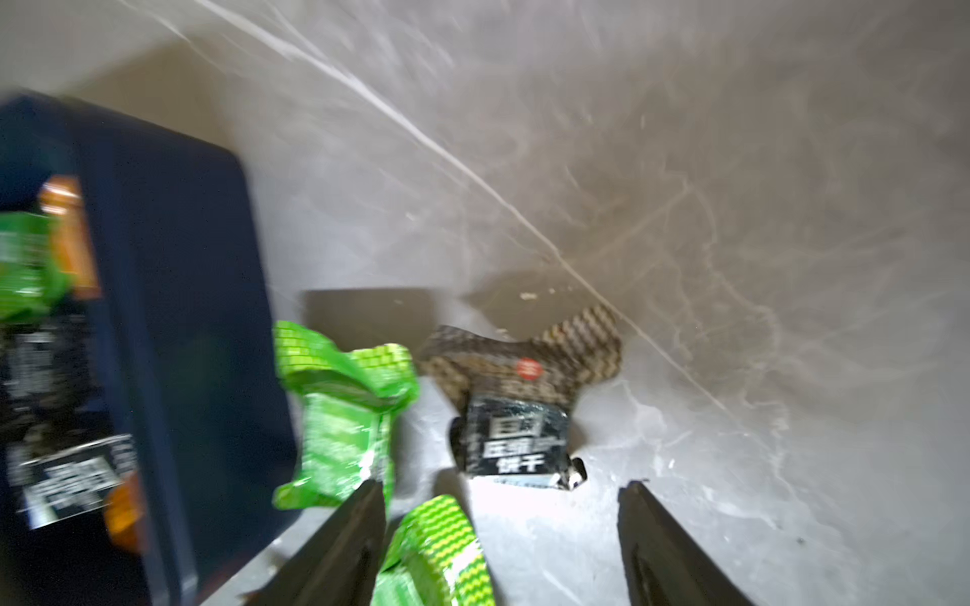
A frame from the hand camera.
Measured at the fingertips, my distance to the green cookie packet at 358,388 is 7.8 cm.
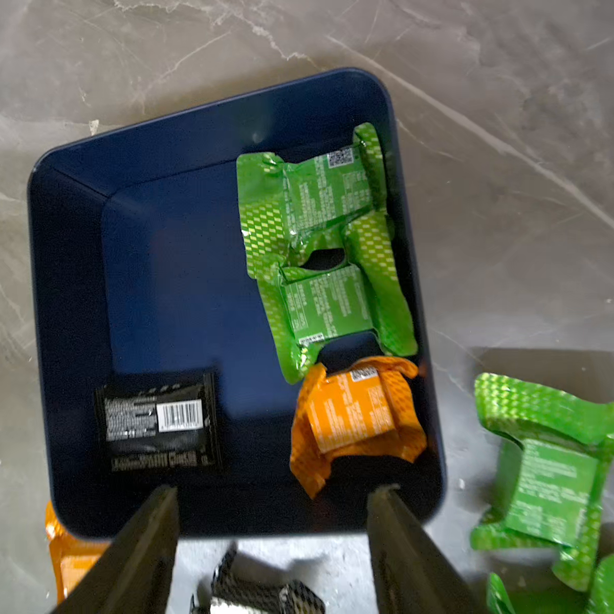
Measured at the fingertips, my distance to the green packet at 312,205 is 14.4 cm.
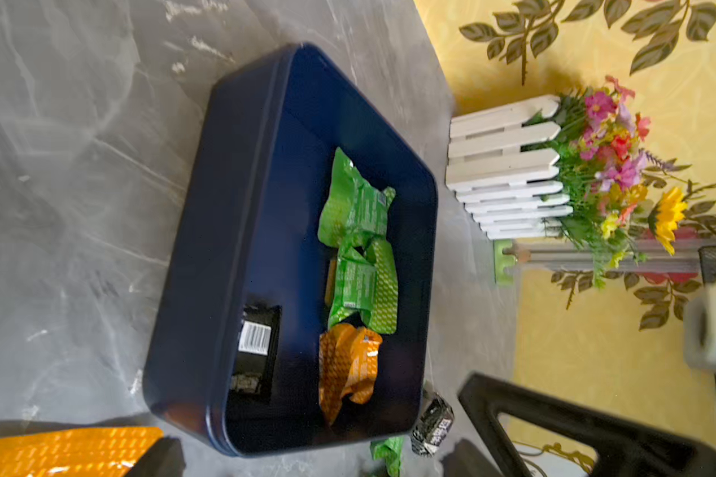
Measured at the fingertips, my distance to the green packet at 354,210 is 21.9 cm.
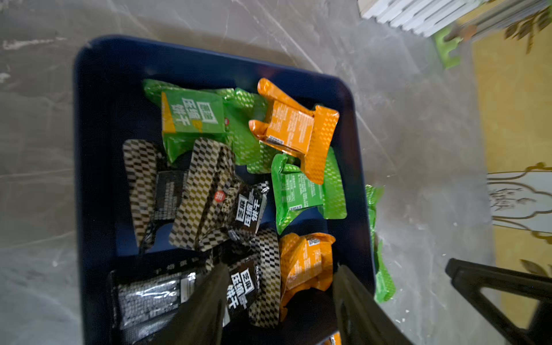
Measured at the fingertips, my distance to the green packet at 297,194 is 9.1 cm.
